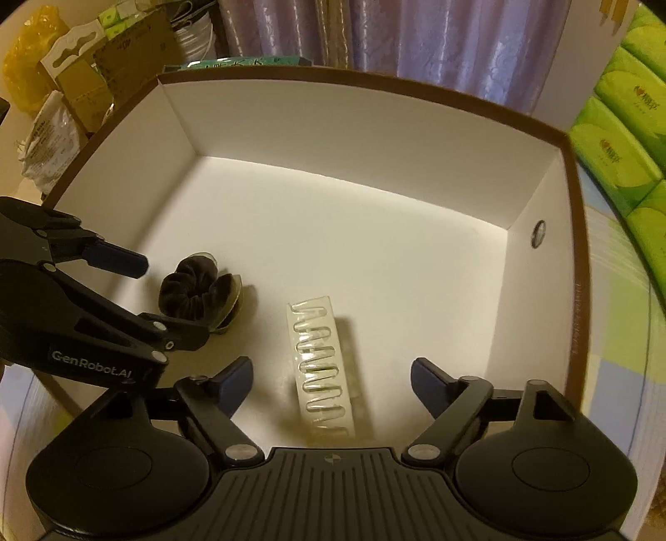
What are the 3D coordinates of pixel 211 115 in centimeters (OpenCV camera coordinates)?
(-11.3, -16.1, 24.3)

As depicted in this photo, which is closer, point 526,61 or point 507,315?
point 507,315

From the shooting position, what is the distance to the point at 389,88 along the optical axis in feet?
0.553

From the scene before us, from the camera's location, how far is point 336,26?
88.3 cm

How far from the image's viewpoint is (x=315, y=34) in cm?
97.0

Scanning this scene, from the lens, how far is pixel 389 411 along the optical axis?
0.198 meters

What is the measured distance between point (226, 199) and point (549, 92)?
3.712ft

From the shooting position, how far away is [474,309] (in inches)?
8.72

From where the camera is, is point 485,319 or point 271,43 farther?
point 271,43

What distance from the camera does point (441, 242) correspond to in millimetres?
245

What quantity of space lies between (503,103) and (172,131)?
1.237 m

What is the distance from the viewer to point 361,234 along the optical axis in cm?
25.3

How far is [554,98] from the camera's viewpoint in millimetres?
686

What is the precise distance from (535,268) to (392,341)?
11.1 cm

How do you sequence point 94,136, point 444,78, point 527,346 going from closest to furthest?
point 527,346 → point 94,136 → point 444,78

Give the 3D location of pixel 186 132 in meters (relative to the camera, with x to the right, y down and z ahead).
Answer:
(-0.156, -0.167, 0.277)

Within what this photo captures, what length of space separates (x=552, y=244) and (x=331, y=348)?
14.5cm

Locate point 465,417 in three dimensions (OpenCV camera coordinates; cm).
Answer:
(3.5, 3.3, 7.1)

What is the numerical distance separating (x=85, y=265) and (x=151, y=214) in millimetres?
92

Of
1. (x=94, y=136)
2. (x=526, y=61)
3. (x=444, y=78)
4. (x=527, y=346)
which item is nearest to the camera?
(x=527, y=346)

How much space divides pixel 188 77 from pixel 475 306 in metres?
0.307

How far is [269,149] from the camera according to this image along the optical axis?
10.48 inches
